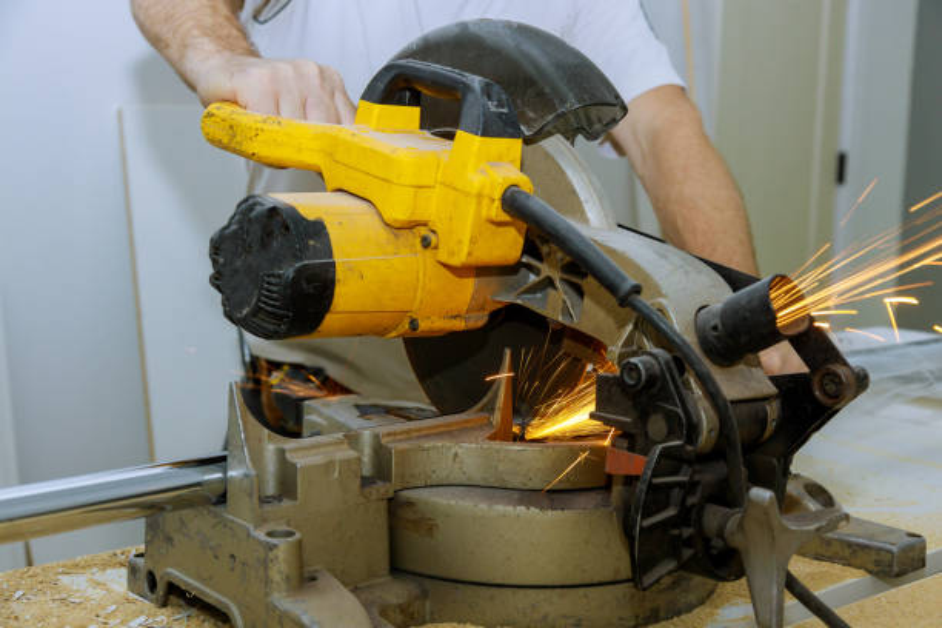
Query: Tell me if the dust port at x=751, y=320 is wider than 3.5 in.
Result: No
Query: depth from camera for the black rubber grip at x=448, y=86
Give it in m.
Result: 1.173 m
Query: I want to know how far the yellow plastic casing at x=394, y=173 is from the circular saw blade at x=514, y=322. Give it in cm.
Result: 21.2 cm
